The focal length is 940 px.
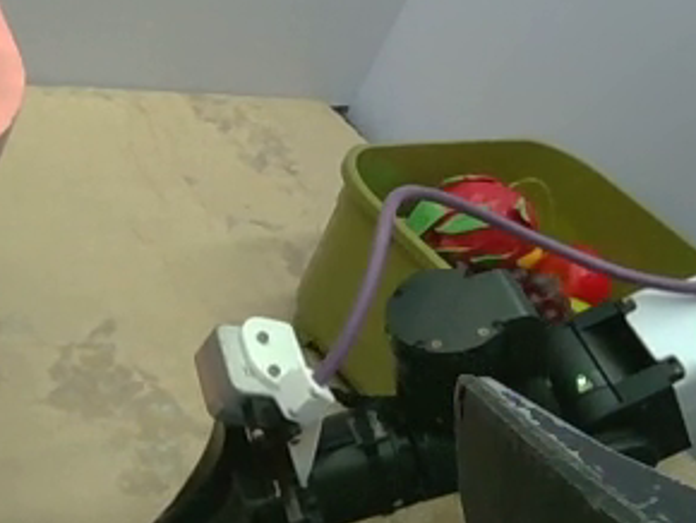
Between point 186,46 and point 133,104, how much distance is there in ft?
0.32

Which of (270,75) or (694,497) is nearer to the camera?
(694,497)

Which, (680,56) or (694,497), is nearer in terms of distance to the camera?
(694,497)

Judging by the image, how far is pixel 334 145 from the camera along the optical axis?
47.27 inches

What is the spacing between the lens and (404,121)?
4.229 ft

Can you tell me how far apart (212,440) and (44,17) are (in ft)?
2.05

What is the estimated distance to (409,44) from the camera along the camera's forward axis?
127.3 centimetres

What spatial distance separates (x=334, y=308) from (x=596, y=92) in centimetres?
46.5

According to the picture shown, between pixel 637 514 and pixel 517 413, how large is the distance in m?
0.03

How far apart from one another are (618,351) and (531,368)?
0.198ft

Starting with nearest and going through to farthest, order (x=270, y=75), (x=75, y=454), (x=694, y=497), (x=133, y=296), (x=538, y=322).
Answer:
1. (x=694, y=497)
2. (x=538, y=322)
3. (x=75, y=454)
4. (x=133, y=296)
5. (x=270, y=75)

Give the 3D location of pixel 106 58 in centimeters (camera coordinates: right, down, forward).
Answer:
(-27.2, -22.9, 102.6)

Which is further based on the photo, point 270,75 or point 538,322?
point 270,75

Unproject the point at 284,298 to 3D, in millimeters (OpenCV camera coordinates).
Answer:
(-62, 34, 882)

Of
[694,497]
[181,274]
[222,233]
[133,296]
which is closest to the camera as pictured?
[694,497]

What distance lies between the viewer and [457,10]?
1213mm

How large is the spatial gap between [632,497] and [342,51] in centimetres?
120.1

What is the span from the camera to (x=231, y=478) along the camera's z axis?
487 millimetres

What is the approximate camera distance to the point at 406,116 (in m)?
1.28

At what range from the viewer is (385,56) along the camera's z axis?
1.30 metres

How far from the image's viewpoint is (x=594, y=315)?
1.668 feet

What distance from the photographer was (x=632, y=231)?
0.99 metres

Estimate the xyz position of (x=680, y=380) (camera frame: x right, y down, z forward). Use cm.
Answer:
(15.7, 5.6, 47.0)
